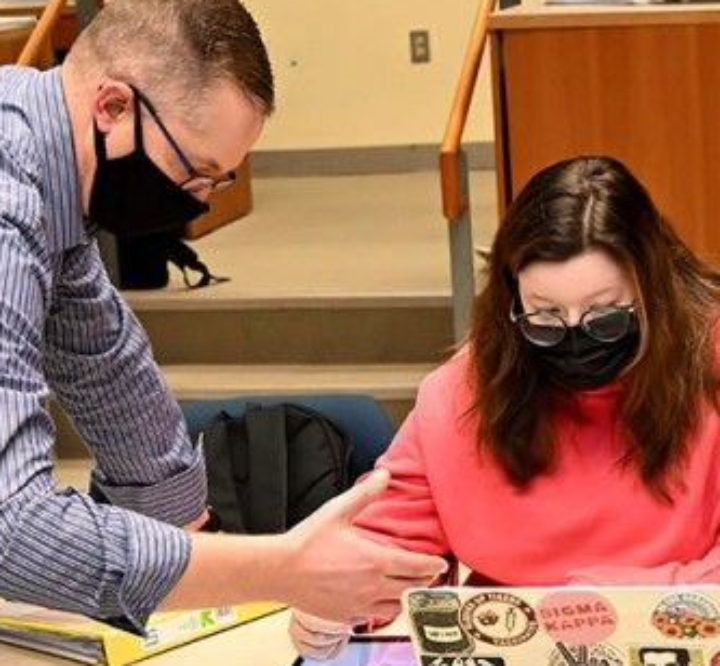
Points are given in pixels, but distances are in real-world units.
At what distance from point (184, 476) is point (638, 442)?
57 cm

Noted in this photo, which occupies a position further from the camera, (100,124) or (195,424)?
(195,424)

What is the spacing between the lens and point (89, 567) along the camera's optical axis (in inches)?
87.7

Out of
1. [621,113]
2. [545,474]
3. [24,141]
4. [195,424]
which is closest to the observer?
[24,141]

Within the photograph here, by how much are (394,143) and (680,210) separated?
3335 mm

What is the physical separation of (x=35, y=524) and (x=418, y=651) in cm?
41

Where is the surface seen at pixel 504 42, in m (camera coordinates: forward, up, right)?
(5.53, 0.72, 0.36)

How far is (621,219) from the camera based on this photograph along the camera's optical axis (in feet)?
9.00

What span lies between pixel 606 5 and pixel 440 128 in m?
3.04

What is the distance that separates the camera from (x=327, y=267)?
21.6 feet

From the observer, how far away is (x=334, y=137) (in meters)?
8.71

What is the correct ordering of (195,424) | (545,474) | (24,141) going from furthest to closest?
(195,424), (545,474), (24,141)

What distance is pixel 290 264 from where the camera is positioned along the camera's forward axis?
669 cm

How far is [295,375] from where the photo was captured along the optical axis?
608 cm

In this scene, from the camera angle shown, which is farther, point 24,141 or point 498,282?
point 498,282

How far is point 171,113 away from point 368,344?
373 cm

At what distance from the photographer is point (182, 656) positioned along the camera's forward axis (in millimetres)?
2696

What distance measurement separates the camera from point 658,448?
2.74m

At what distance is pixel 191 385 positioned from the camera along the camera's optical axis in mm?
6025

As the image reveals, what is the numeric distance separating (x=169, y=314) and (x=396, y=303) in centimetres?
69

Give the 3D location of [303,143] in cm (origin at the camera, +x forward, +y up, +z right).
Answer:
(876, 74, -22)

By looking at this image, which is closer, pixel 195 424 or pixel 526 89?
pixel 195 424

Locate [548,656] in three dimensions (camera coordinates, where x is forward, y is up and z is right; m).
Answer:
(2.21, -0.32, 0.19)
